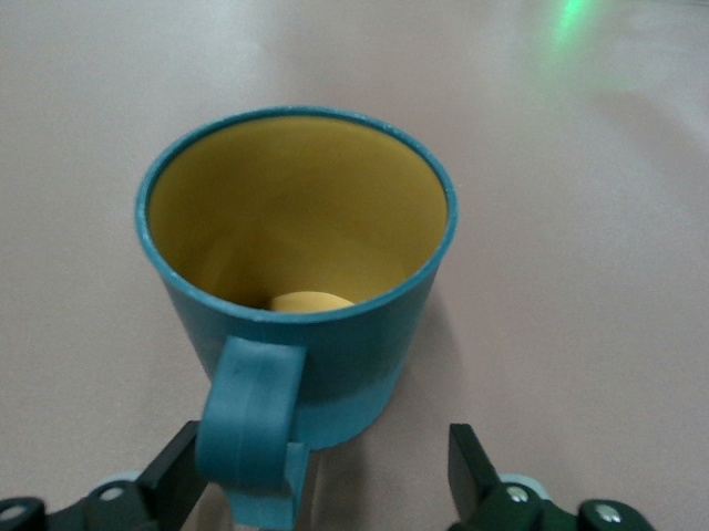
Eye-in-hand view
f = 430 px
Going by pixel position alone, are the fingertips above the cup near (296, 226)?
No.
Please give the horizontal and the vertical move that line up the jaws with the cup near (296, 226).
Needs 0.6 inches left and 3.1 inches up to point at the cup near (296, 226).
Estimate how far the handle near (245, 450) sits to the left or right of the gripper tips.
My estimate is 0.4 inches left.
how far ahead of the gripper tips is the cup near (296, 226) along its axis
About 0.5 inches.
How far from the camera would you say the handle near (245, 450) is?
Roughly 3.2 inches from the viewpoint.
